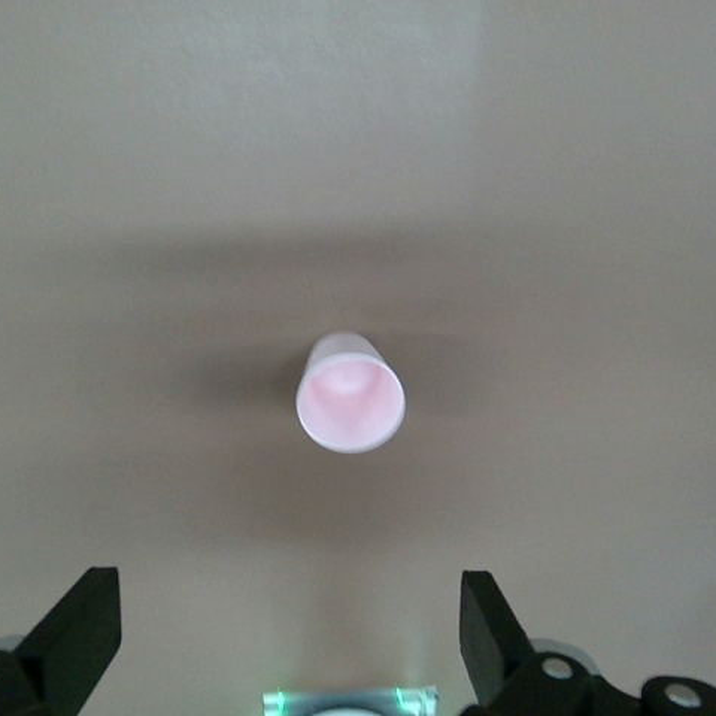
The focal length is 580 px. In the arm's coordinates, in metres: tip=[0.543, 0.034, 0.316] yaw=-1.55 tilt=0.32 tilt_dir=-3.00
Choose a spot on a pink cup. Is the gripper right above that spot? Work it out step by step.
Pink cup: at (343, 373)
Spot straight below the gripper: (299, 282)
Error right in the picture ~ 0.034 m
Error up in the picture ~ -0.073 m
Picture right, in the arm's axes = (cos(yaw), sin(yaw)) = (cos(-1.55), sin(-1.55)) = (0.021, -1.000)
Picture up, in the arm's axes = (-sin(yaw), cos(yaw)) = (1.000, 0.021)
Move = error right * picture right + error up * picture up = 0.034 * (0.021, -1.000) + (-0.073) * (1.000, 0.021) = (-0.072, -0.036) m
Target = tip + move = (0.543, 0.034) + (-0.072, -0.036) = (0.471, -0.002) m
Length of the move = sqrt((-0.072)**2 + (-0.036)**2) = 0.080 m
Lined up (within 0.02 m)? 0.080 >= 0.02, so no
